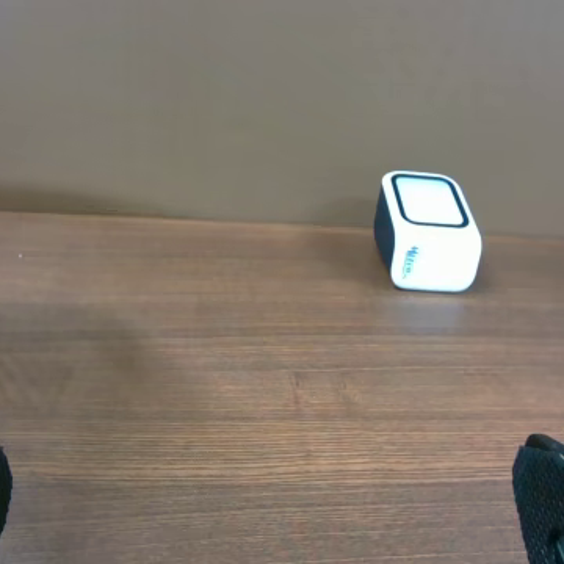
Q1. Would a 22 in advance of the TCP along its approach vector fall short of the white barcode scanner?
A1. no

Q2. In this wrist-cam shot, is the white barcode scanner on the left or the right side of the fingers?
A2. right

